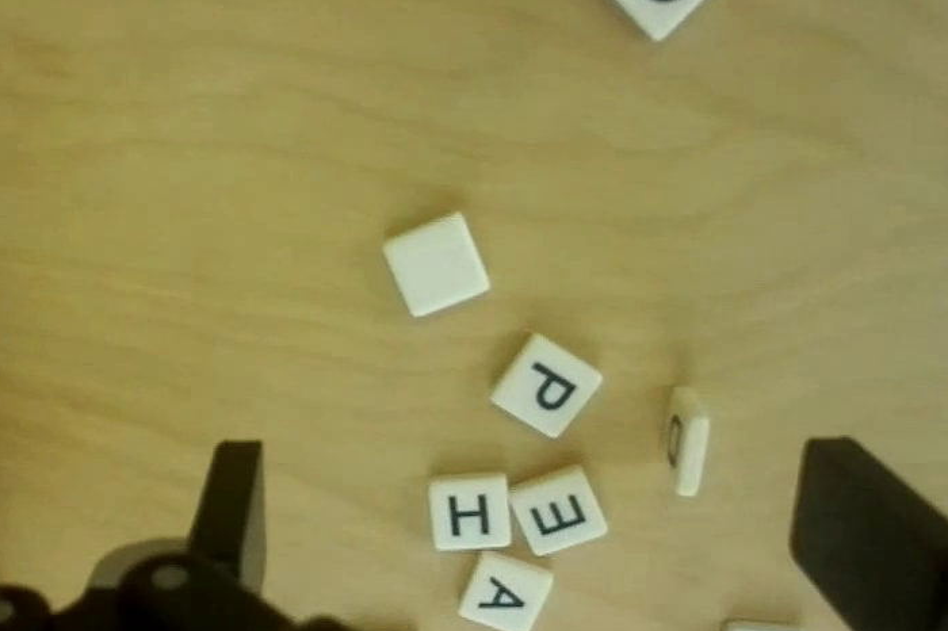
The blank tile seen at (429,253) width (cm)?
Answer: 1.9 cm.
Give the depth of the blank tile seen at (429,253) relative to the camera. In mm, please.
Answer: 216 mm.
